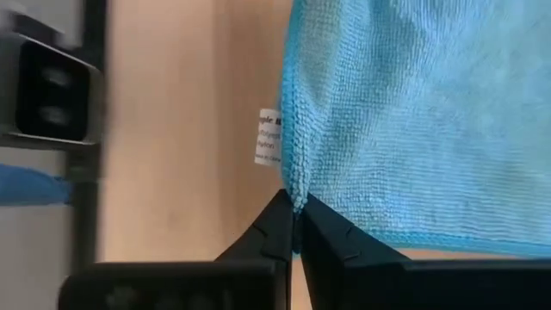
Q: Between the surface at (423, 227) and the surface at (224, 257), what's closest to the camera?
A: surface at (224, 257)
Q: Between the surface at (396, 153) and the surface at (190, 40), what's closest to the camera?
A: surface at (396, 153)
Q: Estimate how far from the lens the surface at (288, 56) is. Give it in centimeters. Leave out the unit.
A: 10.9
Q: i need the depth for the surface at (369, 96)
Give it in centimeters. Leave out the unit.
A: 12.1
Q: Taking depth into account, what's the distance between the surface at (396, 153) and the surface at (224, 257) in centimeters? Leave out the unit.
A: 9.2
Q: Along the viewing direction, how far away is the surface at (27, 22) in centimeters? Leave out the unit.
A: 12.4
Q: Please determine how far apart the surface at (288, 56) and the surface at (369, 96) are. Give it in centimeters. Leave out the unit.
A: 4.0
